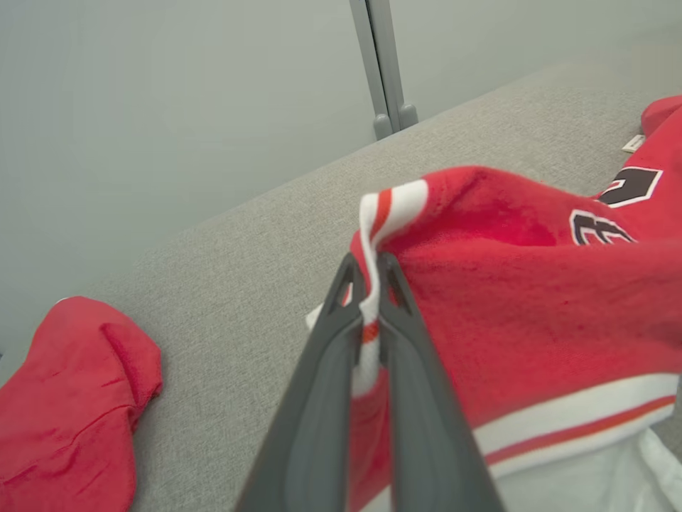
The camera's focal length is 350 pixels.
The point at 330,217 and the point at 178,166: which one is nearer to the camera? point at 330,217
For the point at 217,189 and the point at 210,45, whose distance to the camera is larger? point at 217,189
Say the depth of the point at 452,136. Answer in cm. 37.2
